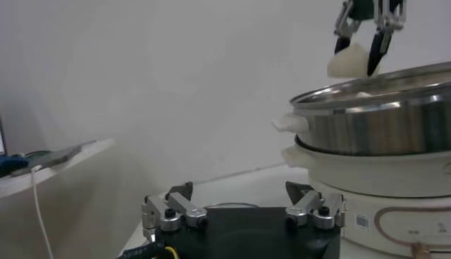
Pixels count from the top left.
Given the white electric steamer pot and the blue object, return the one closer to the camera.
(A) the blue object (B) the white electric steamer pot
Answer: (B)
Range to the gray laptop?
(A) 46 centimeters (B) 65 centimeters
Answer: (B)
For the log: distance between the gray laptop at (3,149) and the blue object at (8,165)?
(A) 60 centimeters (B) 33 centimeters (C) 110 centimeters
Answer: (B)
